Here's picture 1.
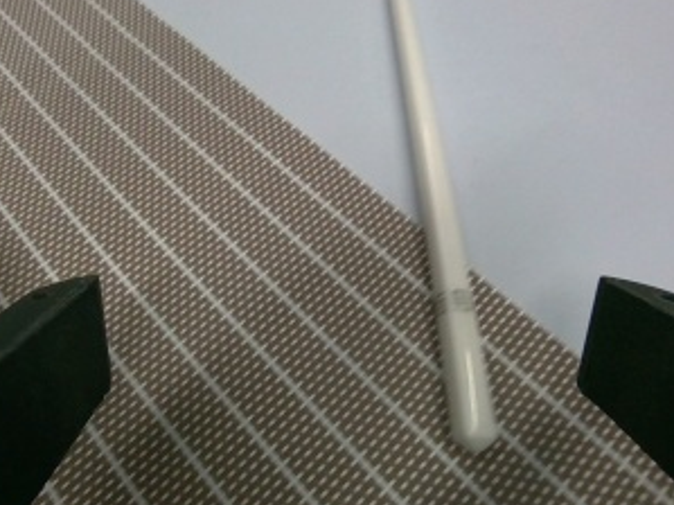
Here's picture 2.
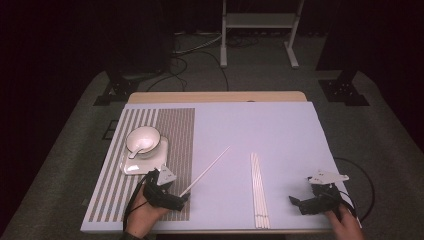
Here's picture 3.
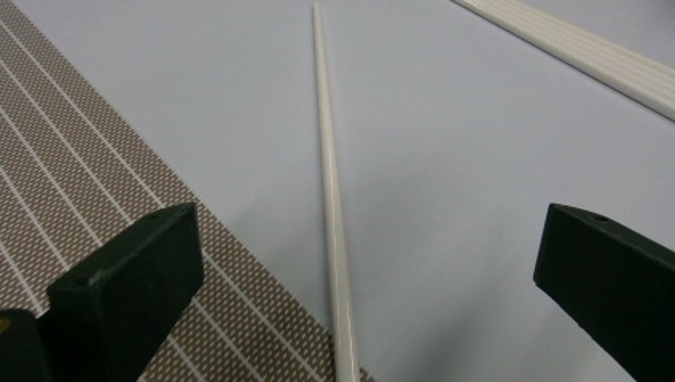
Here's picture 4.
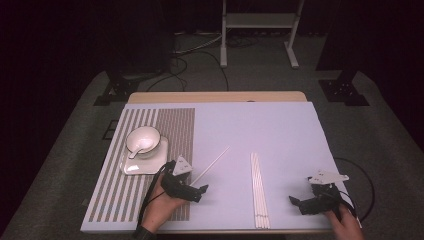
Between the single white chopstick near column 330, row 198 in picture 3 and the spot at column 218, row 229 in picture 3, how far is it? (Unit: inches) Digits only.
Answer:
1.8
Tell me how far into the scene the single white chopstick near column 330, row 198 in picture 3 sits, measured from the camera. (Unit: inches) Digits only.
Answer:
5.7
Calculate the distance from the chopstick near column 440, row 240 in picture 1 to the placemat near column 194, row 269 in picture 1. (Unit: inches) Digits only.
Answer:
2.4
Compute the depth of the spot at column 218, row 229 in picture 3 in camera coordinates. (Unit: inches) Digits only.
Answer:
5.4
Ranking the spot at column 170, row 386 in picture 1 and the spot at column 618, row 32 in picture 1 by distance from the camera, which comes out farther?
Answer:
spot at column 618, row 32 in picture 1
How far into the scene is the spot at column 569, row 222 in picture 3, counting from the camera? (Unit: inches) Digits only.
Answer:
3.0
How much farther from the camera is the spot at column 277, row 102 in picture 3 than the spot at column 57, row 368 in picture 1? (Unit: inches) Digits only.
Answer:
4.1
